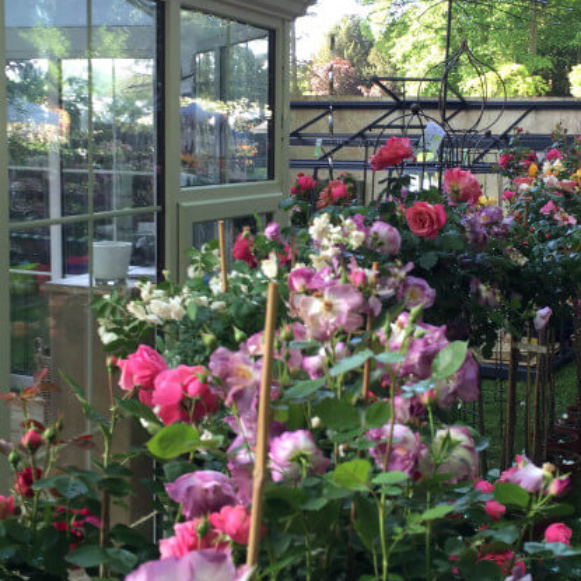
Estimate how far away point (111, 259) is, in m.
2.717
